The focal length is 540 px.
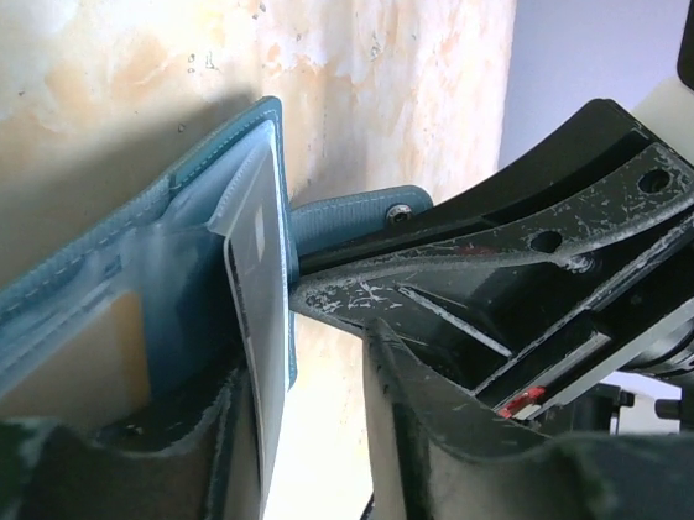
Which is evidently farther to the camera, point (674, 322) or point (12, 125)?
point (674, 322)

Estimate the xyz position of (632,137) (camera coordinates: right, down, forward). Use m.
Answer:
(0.087, -0.037, 0.168)

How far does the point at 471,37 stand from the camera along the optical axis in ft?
1.317

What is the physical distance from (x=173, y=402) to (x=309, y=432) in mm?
147

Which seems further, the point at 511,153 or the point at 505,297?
the point at 511,153

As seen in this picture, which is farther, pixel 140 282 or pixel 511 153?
pixel 511 153

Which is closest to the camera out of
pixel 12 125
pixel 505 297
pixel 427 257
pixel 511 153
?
pixel 12 125

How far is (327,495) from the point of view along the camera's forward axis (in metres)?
0.259

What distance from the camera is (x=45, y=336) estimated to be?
3.36 inches

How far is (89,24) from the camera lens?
92 millimetres

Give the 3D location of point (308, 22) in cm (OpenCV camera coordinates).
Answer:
(-1.2, -7.5, 16.8)

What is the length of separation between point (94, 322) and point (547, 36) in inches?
27.28

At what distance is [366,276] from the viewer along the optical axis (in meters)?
0.165

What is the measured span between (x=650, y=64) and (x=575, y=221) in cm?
58.9

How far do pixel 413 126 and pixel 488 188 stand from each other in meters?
0.129

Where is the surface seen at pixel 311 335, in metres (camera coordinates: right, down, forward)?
(-0.014, 0.030, 0.209)

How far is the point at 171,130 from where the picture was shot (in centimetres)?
11.7

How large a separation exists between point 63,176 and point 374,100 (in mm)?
163

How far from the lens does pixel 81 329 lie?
0.296 ft

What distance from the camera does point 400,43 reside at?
10.00 inches

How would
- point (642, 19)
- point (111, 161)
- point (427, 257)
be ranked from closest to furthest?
1. point (111, 161)
2. point (427, 257)
3. point (642, 19)

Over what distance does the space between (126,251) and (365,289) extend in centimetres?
8.8

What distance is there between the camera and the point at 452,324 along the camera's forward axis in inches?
7.40
